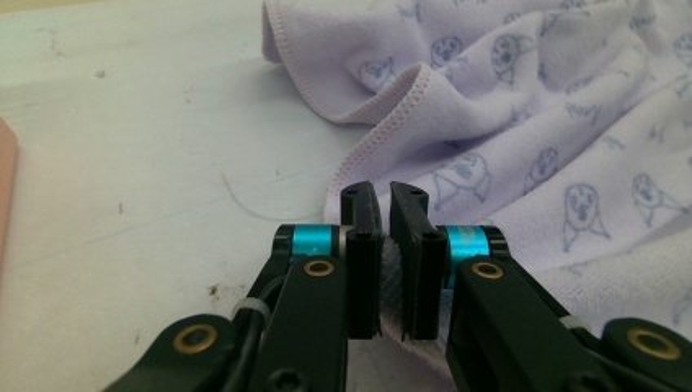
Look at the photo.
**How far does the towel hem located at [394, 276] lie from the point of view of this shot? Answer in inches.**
3.5 in

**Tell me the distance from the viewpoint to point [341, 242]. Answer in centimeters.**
8.5 cm

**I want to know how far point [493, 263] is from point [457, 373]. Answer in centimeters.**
2.4 cm

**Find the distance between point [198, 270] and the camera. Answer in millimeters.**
131 mm

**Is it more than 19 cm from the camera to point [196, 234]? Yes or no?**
no

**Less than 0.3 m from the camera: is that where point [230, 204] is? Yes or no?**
yes

